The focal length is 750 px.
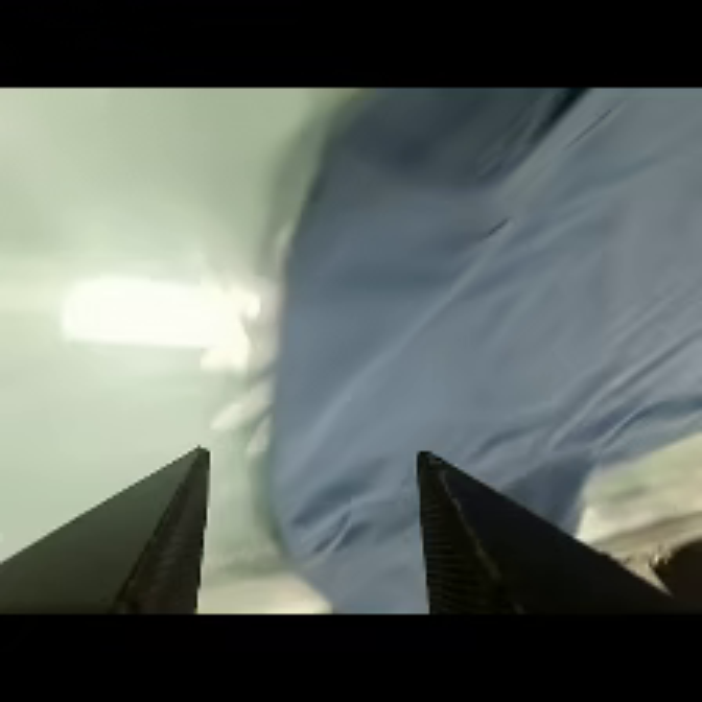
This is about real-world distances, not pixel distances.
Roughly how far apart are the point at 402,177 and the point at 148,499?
141mm

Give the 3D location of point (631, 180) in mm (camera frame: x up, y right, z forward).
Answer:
(66, 110, 271)

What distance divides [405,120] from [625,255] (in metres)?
0.150

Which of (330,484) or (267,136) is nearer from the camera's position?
(267,136)

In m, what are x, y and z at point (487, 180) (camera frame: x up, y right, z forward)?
(0.055, 0.048, 0.227)

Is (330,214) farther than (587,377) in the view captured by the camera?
No

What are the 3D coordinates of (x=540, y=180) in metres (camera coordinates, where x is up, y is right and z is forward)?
(0.059, 0.068, 0.241)

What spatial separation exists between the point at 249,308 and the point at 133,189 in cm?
5.4

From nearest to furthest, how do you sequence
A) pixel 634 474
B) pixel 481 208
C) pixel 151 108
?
pixel 151 108, pixel 481 208, pixel 634 474

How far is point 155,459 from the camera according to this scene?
0.231 m

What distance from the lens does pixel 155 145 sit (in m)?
0.162

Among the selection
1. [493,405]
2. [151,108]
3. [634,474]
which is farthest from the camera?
[634,474]

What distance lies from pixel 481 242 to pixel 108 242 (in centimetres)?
12.5

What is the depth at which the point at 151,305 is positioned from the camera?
0.625ft

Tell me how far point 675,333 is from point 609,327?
0.069 m

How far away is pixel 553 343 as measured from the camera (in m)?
0.319

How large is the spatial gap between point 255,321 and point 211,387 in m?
0.025

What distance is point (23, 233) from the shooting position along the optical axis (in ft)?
0.524

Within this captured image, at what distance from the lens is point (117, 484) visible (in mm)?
230

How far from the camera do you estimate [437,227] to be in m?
0.230

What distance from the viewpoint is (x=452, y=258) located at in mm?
244

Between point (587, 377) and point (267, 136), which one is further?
point (587, 377)

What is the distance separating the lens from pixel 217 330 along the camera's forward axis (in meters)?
0.209
